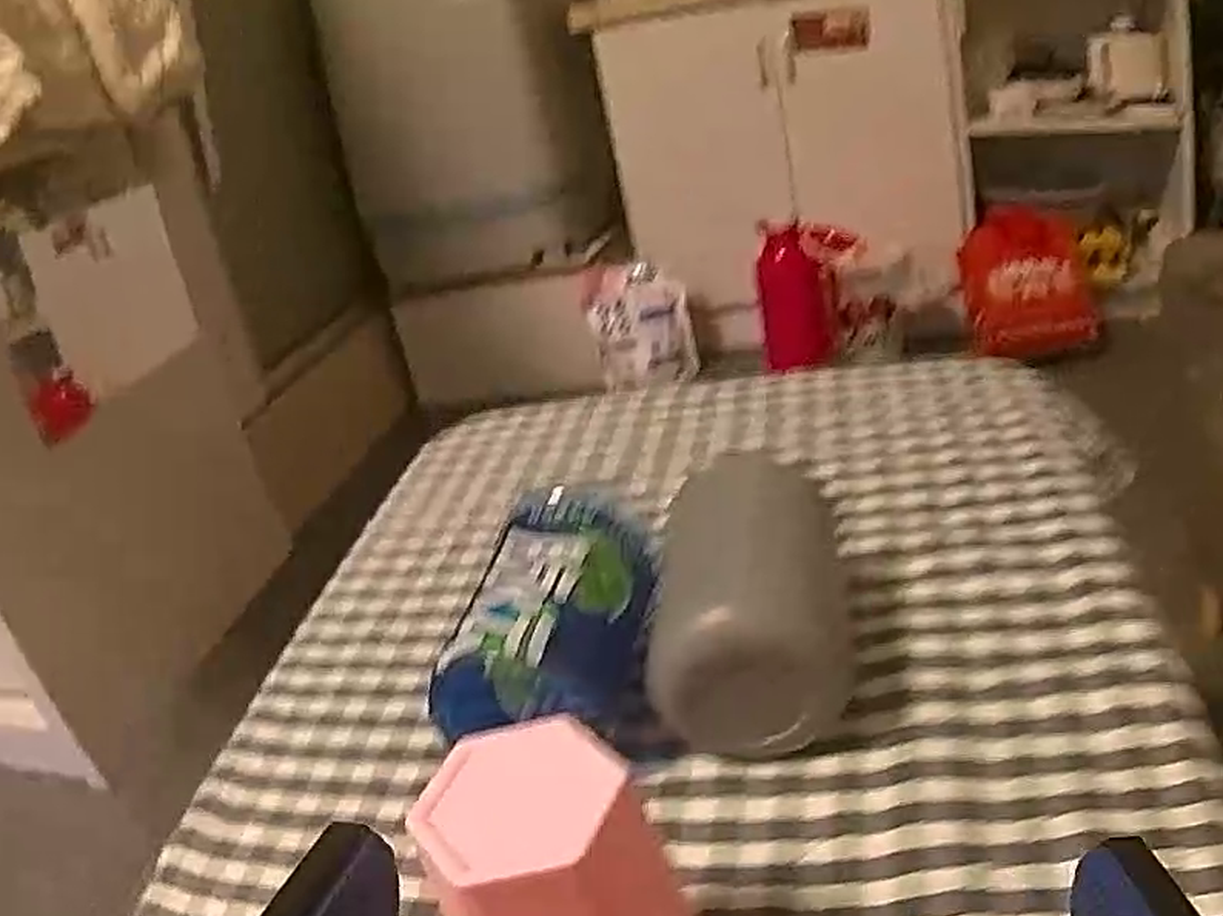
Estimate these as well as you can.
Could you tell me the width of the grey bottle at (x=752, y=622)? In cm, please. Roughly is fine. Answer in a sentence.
Edge to edge, the grey bottle at (x=752, y=622) spans 7cm.
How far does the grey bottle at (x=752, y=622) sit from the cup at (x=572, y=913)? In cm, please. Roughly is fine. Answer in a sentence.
The distance from the cup at (x=572, y=913) to the grey bottle at (x=752, y=622) is 13cm.
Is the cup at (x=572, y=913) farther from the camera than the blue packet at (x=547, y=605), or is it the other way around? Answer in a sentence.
Out of the cup at (x=572, y=913) and the blue packet at (x=547, y=605), the one further from the camera is the blue packet.
